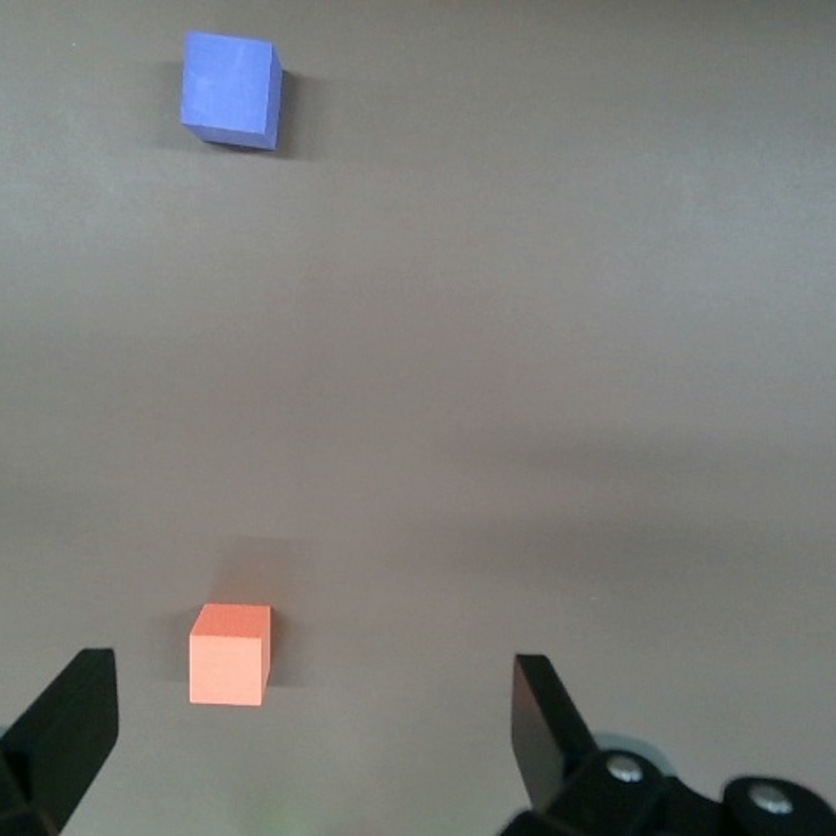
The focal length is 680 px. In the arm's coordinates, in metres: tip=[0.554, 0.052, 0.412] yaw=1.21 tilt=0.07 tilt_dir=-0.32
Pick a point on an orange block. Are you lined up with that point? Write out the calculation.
Orange block: at (230, 636)
Spot straight below the gripper: (345, 401)
Gap right in the image ≈ -0.100 m
Gap up in the image ≈ -0.189 m
Image right, in the arm's axes = (cos(yaw), sin(yaw)) = (cos(1.21), sin(1.21)) = (0.353, 0.936)
Image up, in the arm's axes = (-sin(yaw), cos(yaw)) = (-0.936, 0.353)
Move = gap right * image right + gap up * image up = -0.100 * (0.353, 0.936) + (-0.189) * (-0.936, 0.353) = (0.142, -0.160) m
New position = tip + move = (0.554, 0.052) + (0.142, -0.160) = (0.696, -0.108) m
Distance to move = sqrt(0.142^2 + (-0.160)^2) = 0.214 m
Lined up (within 0.02 m)? 0.214 >= 0.02, so no
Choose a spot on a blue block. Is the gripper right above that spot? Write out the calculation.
Blue block: at (230, 74)
Spot straight below the gripper: (345, 401)
Gap right in the image ≈ -0.075 m
Gap up in the image ≈ 0.240 m
Image right, in the arm's axes = (cos(yaw), sin(yaw)) = (cos(1.21), sin(1.21)) = (0.353, 0.936)
Image up, in the arm's axes = (-sin(yaw), cos(yaw)) = (-0.936, 0.353)
Move = gap right * image right + gap up * image up = -0.075 * (0.353, 0.936) + 0.240 * (-0.936, 0.353) = (-0.251, 0.015) m
New position = tip + move = (0.554, 0.052) + (-0.251, 0.015) = (0.303, 0.067) m
Distance to move = sqrt((-0.251)^2 + 0.015^2) = 0.251 m
Lined up (within 0.02 m)? 0.251 >= 0.02, so no
